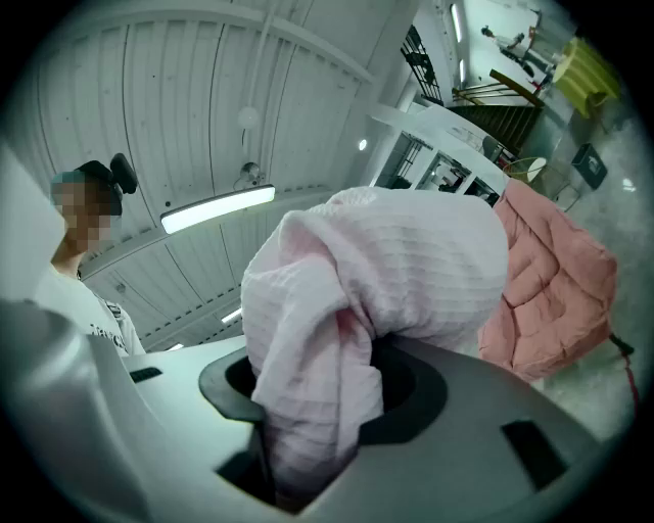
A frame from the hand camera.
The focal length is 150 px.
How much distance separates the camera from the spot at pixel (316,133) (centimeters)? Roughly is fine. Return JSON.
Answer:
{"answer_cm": 172}
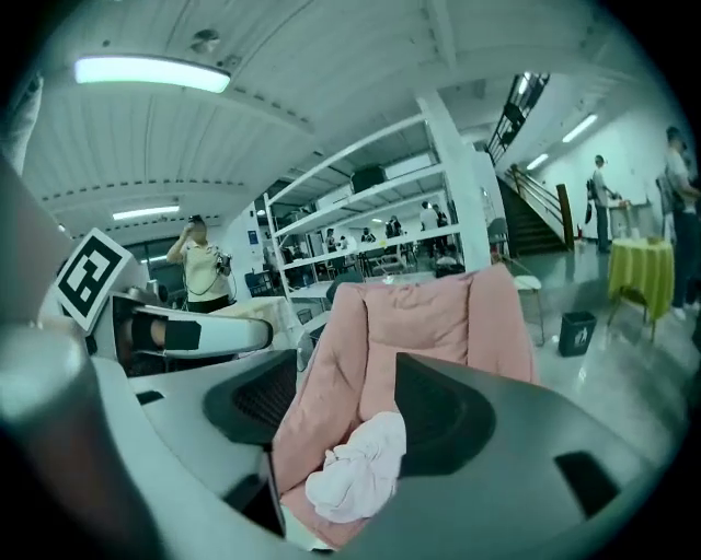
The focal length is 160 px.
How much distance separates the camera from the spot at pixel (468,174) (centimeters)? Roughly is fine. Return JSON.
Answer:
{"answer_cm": 102}
